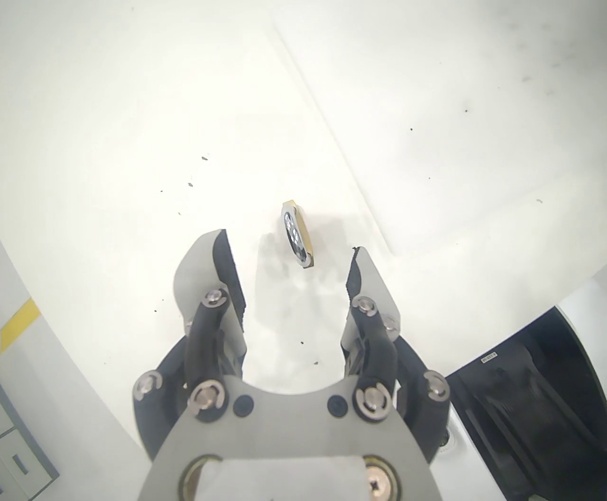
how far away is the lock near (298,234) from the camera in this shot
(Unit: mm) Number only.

145

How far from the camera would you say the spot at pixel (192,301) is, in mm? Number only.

92

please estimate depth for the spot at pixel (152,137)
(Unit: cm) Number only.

18.1

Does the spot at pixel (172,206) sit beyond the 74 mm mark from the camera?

yes

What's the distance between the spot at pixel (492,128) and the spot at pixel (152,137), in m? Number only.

0.260

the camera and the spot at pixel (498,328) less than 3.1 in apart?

no

